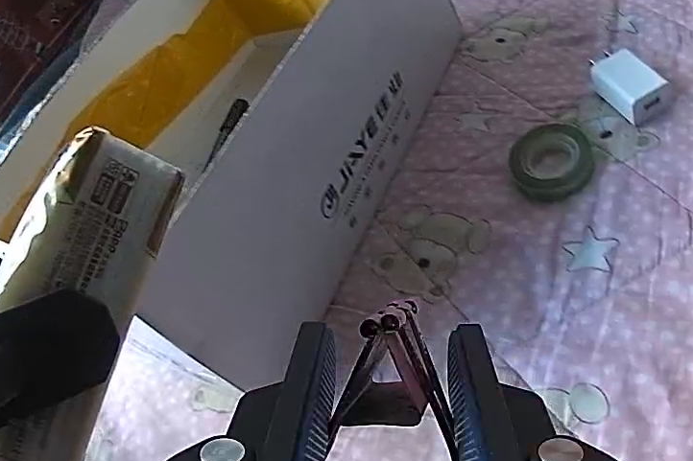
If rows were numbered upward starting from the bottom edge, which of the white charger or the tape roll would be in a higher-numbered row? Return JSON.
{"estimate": "the white charger"}
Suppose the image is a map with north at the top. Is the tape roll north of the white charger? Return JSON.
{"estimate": "no"}
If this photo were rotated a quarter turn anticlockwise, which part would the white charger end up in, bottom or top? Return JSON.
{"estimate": "top"}
